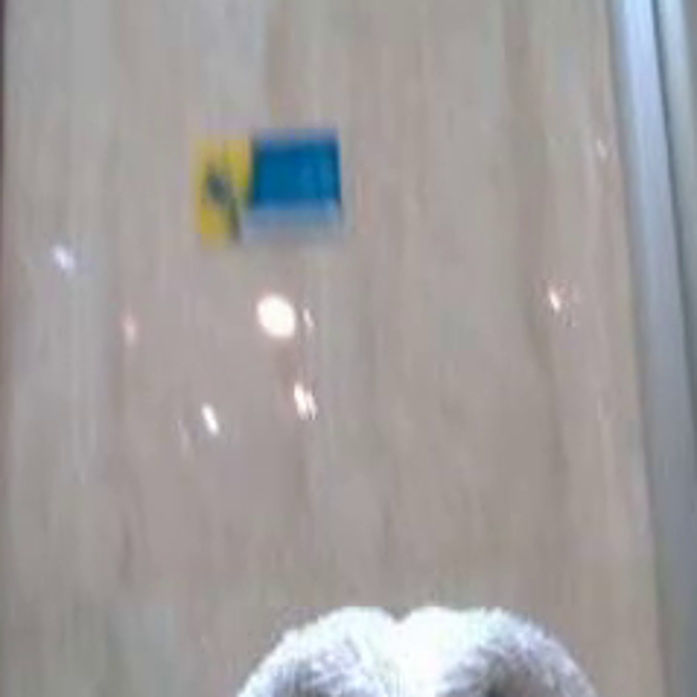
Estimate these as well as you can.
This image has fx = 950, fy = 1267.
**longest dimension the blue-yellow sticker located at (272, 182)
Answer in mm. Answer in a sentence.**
Along its longest axis, the blue-yellow sticker located at (272, 182) measures 116 mm.

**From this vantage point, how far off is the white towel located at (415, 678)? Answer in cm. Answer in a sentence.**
In this image, the depth of the white towel located at (415, 678) is roughly 18.0 cm.

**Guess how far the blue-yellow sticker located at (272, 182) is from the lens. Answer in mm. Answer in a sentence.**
Seen from the camera, the blue-yellow sticker located at (272, 182) lies at a depth of 775 mm.

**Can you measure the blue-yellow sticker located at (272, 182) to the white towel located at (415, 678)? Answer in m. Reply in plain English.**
Straight-line distance, the blue-yellow sticker located at (272, 182) to the white towel located at (415, 678): 0.623 m.

